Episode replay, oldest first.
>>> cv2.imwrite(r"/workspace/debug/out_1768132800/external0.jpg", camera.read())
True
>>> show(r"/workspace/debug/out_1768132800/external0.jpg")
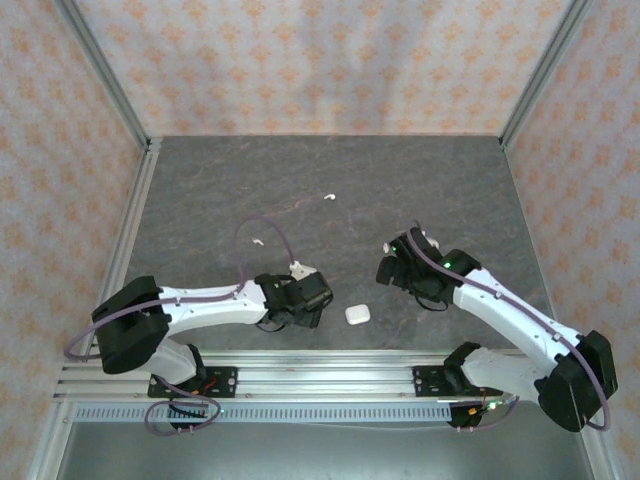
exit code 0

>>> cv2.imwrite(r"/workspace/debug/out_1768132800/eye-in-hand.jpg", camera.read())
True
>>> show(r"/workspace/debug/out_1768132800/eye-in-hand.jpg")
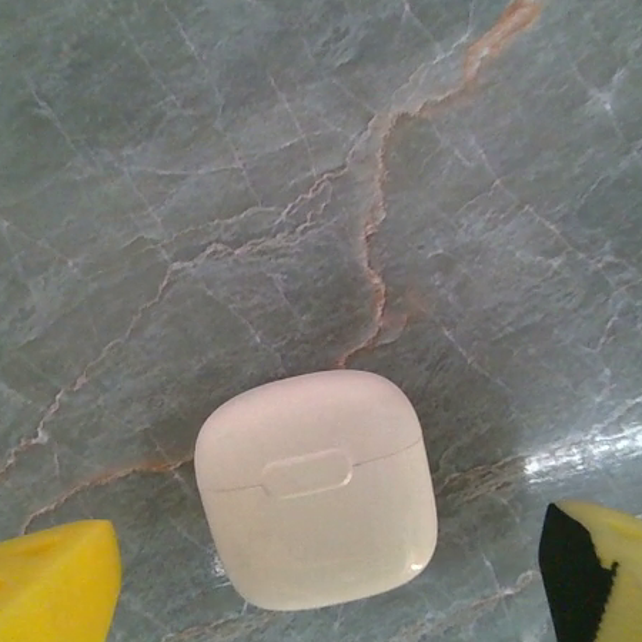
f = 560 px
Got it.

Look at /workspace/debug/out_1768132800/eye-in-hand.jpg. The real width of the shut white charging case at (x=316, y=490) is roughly 4.4 cm.
